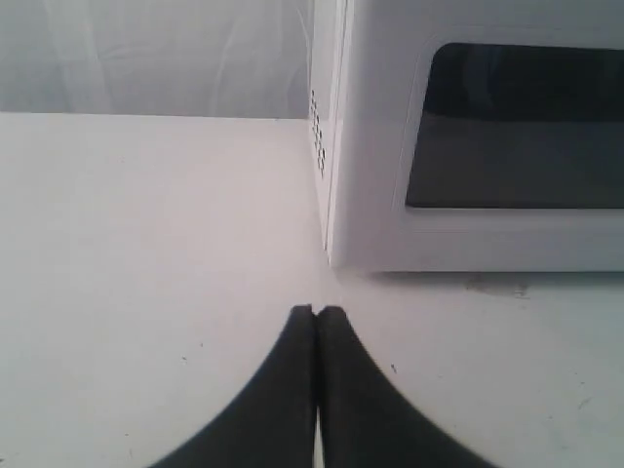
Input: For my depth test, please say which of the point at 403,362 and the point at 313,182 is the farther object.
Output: The point at 313,182.
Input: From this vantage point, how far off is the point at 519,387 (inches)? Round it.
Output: Roughly 13 inches.
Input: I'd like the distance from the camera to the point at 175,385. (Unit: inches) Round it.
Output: Roughly 12 inches.
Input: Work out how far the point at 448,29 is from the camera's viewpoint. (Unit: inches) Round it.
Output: Roughly 11 inches.
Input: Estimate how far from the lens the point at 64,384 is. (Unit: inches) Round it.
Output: Roughly 12 inches.
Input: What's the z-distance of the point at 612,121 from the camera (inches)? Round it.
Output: Roughly 13 inches.
